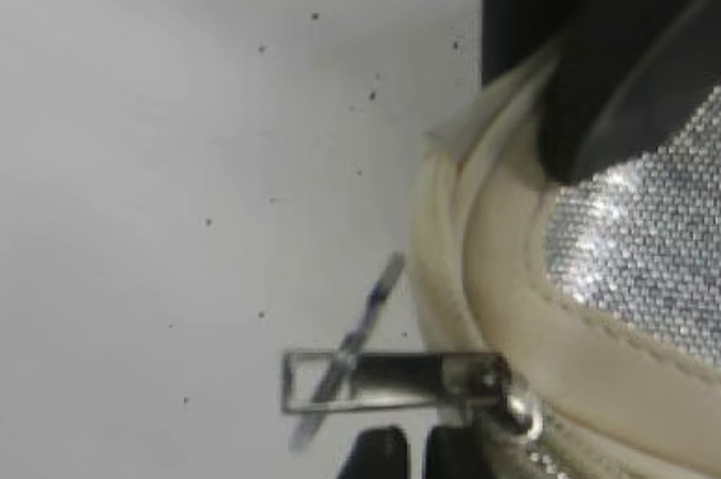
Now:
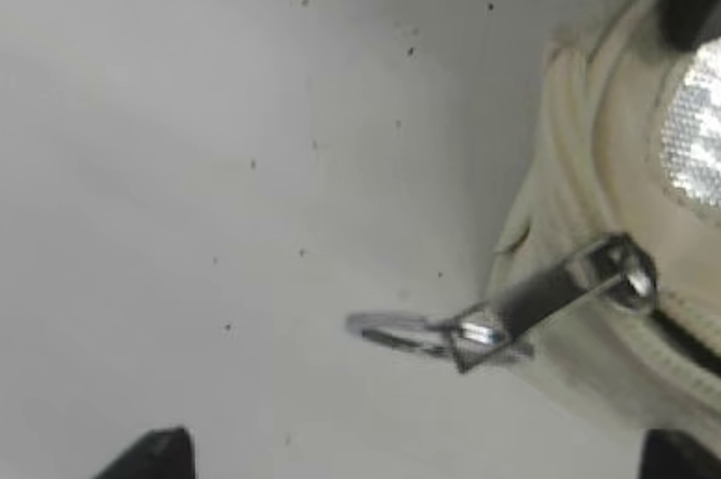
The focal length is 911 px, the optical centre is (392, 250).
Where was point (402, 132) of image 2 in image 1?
[362, 185]
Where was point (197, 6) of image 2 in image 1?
[149, 59]
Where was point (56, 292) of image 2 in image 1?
[7, 365]
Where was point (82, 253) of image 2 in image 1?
[33, 323]
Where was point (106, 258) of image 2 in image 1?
[58, 328]
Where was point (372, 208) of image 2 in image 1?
[331, 267]
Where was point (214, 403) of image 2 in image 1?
out of view
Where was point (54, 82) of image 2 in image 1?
[4, 145]
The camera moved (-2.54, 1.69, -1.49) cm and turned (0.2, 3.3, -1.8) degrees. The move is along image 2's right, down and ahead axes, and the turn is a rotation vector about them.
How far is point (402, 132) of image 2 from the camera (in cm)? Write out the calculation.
In image 1: (362, 185)
Lens distortion: small
Corrected for the turn = (362, 185) rotated by (-0.2, -3.3, 1.8) degrees = (311, 186)
Disparity in x = 311 − 402 = -91 px
Pixels from centre = 311 − 392 = -81 px
Depth = (focal length × move right − pixels from centre × move ahead) ÷ disparity = (911 × (-2.54) − (-81) × (-1.49)) ÷ (-91) = (-2313.94 − 120.69) ÷ (-91) = -2434.63 ÷ (-91) = 26.8 cm
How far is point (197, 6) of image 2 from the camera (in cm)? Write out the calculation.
In image 1: (149, 59)
Lens distortion: small
Corrected for the turn = (149, 59) rotated by (-0.2, -3.3, 1.8) degrees = (98, 51)
Disparity in x = 98 − 197 = -99 px
Pixels from centre = 98 − 392 = -294 px
Depth = (focal length × move right − pixels from centre × move ahead) ÷ disparity = (911 × (-2.54) − (-294) × (-1.49)) ÷ (-99) = (-2313.94 − 438.06) ÷ (-99) = -2752 ÷ (-99) = 27.8 cm
